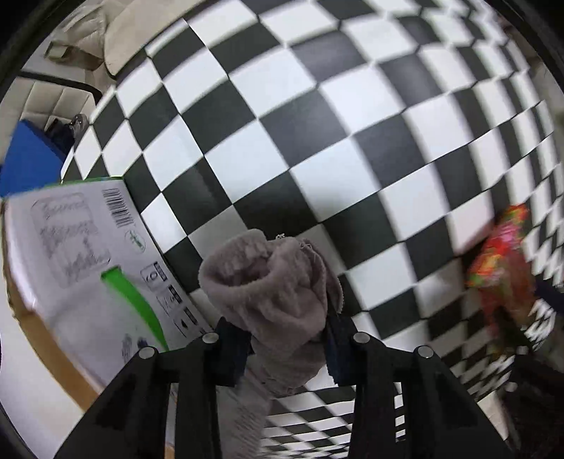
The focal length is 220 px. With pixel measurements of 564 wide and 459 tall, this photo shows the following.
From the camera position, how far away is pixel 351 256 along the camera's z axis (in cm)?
12.6

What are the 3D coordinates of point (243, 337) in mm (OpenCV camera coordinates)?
(-16, 45, 81)

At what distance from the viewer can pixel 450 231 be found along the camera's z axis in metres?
0.112

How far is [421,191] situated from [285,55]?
11.3 centimetres

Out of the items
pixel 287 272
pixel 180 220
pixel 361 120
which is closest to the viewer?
pixel 287 272

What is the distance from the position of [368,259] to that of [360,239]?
1.5 centimetres

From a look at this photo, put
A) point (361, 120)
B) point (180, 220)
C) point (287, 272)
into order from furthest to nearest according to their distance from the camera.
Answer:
point (180, 220), point (361, 120), point (287, 272)

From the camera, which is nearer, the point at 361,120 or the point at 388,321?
the point at 361,120

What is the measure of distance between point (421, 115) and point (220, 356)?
16.0 centimetres

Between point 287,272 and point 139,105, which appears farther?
point 139,105

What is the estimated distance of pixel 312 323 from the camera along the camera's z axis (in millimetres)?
82

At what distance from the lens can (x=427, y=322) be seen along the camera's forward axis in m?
0.132

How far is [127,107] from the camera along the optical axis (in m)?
0.113

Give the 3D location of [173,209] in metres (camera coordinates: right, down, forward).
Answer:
(-0.074, -0.014, 0.132)

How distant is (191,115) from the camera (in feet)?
0.370

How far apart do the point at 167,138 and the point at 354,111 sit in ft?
0.383

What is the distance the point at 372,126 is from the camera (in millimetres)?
103

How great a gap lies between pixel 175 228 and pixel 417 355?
154 mm

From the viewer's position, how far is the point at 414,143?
0.332 feet

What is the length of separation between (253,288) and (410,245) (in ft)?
0.334

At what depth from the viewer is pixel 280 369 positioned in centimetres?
9.5

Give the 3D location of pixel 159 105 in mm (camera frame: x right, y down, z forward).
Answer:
(-83, -85, 111)

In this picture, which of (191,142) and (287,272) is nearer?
(287,272)
